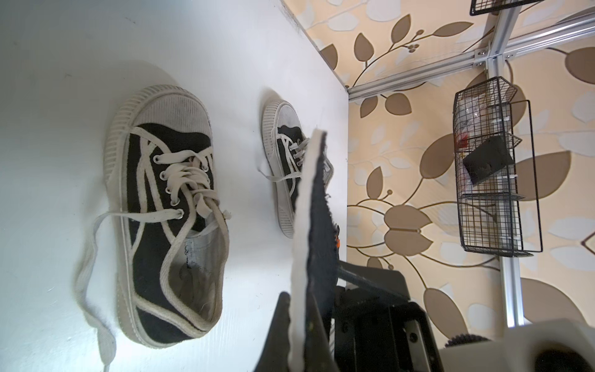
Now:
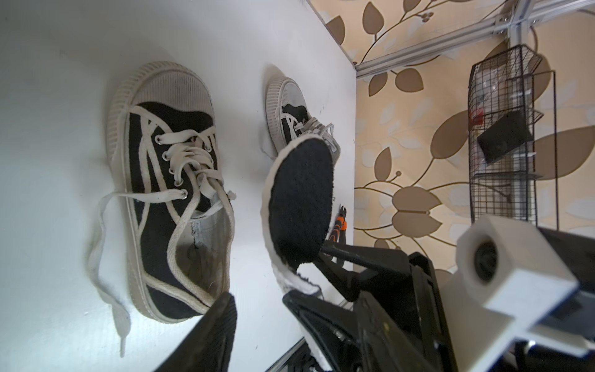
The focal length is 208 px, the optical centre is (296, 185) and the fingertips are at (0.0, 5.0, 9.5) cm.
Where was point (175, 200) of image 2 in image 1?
[170, 219]
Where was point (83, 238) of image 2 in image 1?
[75, 258]
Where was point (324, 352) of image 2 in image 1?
out of view
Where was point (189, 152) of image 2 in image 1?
[187, 172]
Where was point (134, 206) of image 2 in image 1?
[128, 226]
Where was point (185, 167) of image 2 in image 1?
[182, 186]
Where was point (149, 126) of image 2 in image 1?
[148, 146]
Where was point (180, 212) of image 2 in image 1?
[175, 232]
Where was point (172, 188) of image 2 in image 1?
[168, 208]
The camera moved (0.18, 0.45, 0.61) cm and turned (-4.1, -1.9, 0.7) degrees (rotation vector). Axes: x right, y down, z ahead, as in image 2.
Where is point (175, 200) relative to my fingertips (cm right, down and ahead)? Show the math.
In image 1: (170, 219)
Lens distortion: small
With the camera's turn undone = (170, 219) rotated by (4.1, 1.9, -0.7) degrees = (181, 205)
Disparity in x = 181 − 175 = 6 px, too small to triangulate
Depth ≈ 17.7 cm
Right of the camera ≈ -10.3 cm
Down from the camera ≈ 1.1 cm
Offset = (right, down, depth) − fingertips = (-10.3, 1.1, 17.7) − (0.0, 5.0, 9.5) = (-10.3, -3.9, 8.2) cm
Would closing now pinch that exact spot? no
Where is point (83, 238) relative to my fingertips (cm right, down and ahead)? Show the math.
In image 1: (75, 258)
Lens distortion: small, but non-square pixels can throw off triangulation
Depth ≈ 17.9 cm
Right of the camera ≈ -18.4 cm
Down from the camera ≈ 4.2 cm
Offset = (right, down, depth) − fingertips = (-18.4, 4.2, 17.9) − (0.0, 5.0, 9.5) = (-18.4, -0.8, 8.4) cm
Would closing now pinch that exact spot? no
